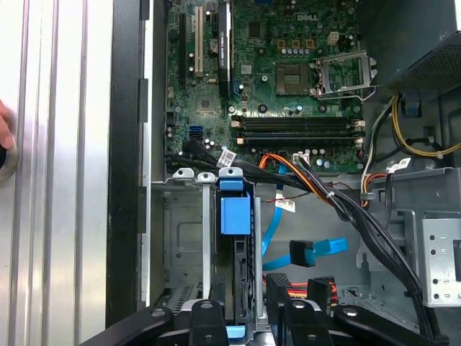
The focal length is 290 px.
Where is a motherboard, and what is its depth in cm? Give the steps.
Pixel: (269, 76)
Opposite edges: (168, 83), (372, 87)
Size in the image = sqrt((372 - 168)^2 + (87 - 83)^2) = 204 px
Actual size: about 24.6 cm
Distance = focal length * actual size / size in the image = 290 * 24.6 / 204 = 35.0 cm
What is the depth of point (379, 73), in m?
0.326
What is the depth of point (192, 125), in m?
0.352
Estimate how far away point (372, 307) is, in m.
0.307
